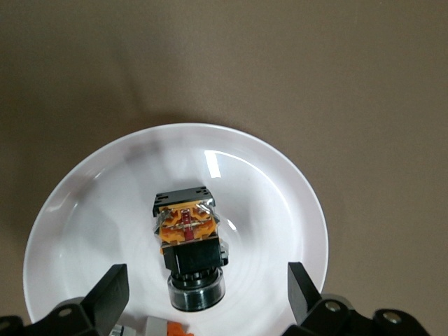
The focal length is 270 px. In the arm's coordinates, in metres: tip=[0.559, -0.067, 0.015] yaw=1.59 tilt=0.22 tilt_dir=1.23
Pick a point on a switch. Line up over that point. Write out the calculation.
Switch: pixel (187, 238)
Where the gripper would land: (207, 267)
Error right in the picture ≈ -0.012 m
Error up in the picture ≈ 0.023 m
Picture right, in the arm's axes = (cos(yaw), sin(yaw)) = (cos(1.59), sin(1.59)) = (-0.019, 1.000)
Picture up, in the arm's axes = (-sin(yaw), cos(yaw)) = (-1.000, -0.019)
Move = error right × picture right + error up × picture up = -0.012 × (-0.019, 1.000) + 0.023 × (-1.000, -0.019) = (-0.023, -0.012) m
Goal = tip + move = (0.559, -0.067) + (-0.023, -0.012) = (0.536, -0.079) m
Length of the move = √((-0.023)² + (-0.012)²) = 0.026 m
Already lined up (within 0.02 m)? 0.026 ≥ 0.02, so no
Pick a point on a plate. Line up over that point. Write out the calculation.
Plate: pixel (280, 196)
Where the gripper would land: (207, 267)
Error right in the picture ≈ 0.053 m
Error up in the picture ≈ 0.036 m
Picture right, in the arm's axes = (cos(yaw), sin(yaw)) = (cos(1.59), sin(1.59)) = (-0.019, 1.000)
Picture up, in the arm's axes = (-sin(yaw), cos(yaw)) = (-1.000, -0.019)
Move = error right × picture right + error up × picture up = 0.053 × (-0.019, 1.000) + 0.036 × (-1.000, -0.019) = (-0.037, 0.052) m
Goal = tip + move = (0.559, -0.067) + (-0.037, 0.052) = (0.522, -0.015) m
Length of the move = √((-0.037)² + 0.052²) = 0.064 m
Already lined up (within 0.02 m)? 0.064 ≥ 0.02, so no
